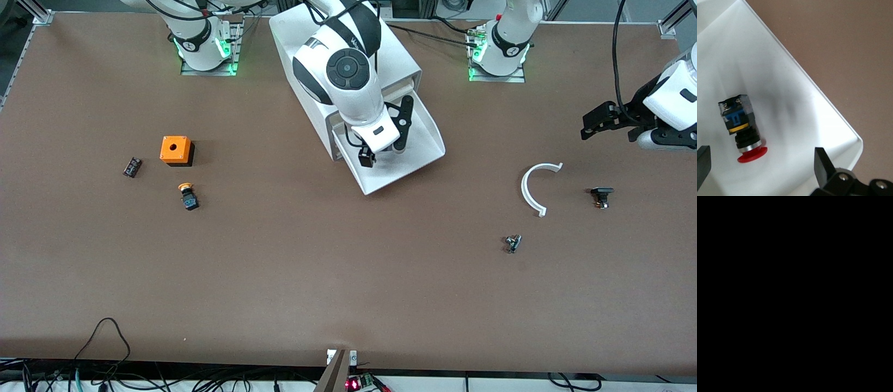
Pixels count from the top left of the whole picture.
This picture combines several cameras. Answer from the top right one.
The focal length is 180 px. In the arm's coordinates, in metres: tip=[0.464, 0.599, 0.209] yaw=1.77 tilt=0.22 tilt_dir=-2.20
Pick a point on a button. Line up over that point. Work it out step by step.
Button: at (741, 127)
Where the gripper would land: (775, 134)
Offset right in the picture ≈ -0.033 m
Offset up in the picture ≈ 0.015 m
Picture right, in the arm's axes = (cos(yaw), sin(yaw)) = (cos(1.77), sin(1.77)) = (-0.198, 0.980)
Picture up, in the arm's axes = (-sin(yaw), cos(yaw)) = (-0.980, -0.198)
Move = offset right * picture right + offset up * picture up = -0.033 * (-0.198, 0.980) + 0.015 * (-0.980, -0.198) = (-0.008, -0.035) m
New position = tip + move = (0.464, 0.599) + (-0.008, -0.035) = (0.456, 0.564) m
Distance to move = sqrt((-0.008)^2 + (-0.035)^2) = 0.036 m
Already lined up (within 0.02 m)? 0.036 >= 0.02, so no
